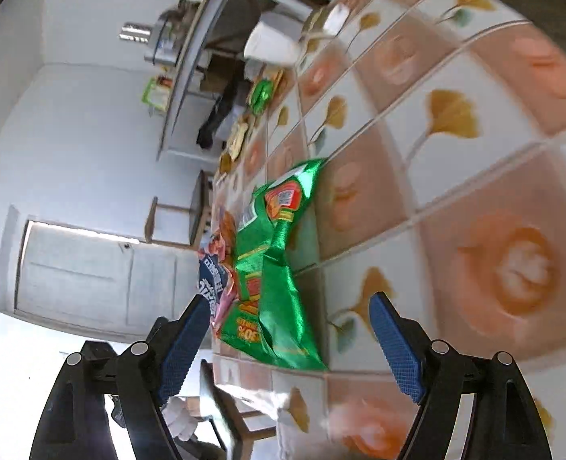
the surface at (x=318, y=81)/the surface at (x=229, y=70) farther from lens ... The surface at (x=229, y=70)
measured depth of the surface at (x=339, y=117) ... 23.4 cm
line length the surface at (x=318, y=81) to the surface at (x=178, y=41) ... 66.1 cm
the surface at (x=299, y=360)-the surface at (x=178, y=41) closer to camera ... The surface at (x=299, y=360)
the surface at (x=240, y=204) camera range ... 45.6 cm
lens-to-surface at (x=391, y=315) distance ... 8.7 cm
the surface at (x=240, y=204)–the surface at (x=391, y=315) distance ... 39.7 cm
